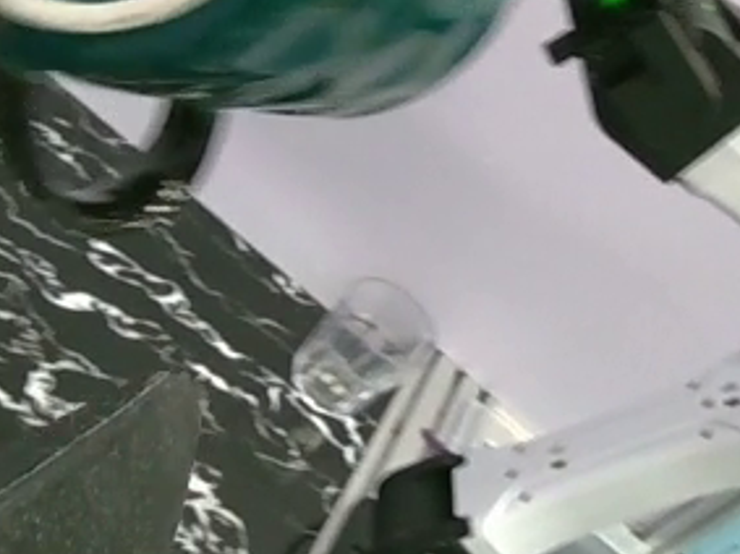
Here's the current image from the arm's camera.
Is point (367,32) nearer to the camera than point (241,236), or the other way round? Tell me briefly.

Point (367,32), it seems.

Determine whether point (537,354) is positioned at a distance of less than 80 inches from the camera. Yes or no?

yes

Point (615,48): more than 7.6 inches from the lens or not? Yes or no?

yes

